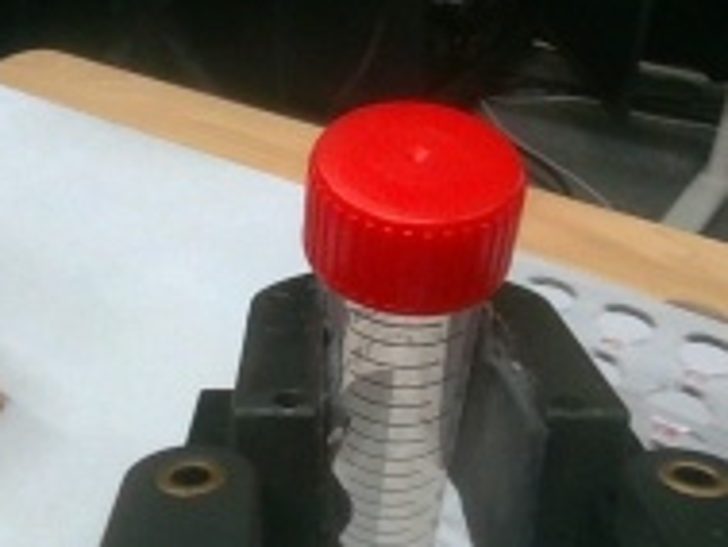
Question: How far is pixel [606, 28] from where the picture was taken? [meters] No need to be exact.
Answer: 1.71 m, roughly.

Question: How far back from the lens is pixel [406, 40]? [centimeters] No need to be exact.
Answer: It's about 161 cm away.

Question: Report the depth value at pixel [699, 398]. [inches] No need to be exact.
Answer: I'd estimate 9 in.

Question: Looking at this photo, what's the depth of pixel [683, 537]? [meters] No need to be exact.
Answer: Roughly 0.06 m from the viewpoint.

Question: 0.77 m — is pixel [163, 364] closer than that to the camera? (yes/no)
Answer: yes

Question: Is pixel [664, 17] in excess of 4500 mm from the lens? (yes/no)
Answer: no

